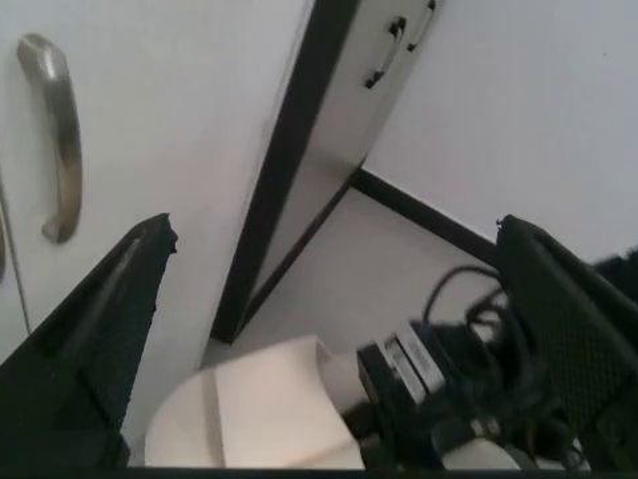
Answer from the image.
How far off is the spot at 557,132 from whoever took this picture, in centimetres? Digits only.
97.4
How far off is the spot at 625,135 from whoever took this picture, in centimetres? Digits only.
93.4
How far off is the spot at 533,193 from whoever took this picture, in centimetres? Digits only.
106.5
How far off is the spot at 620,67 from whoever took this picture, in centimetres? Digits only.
87.5
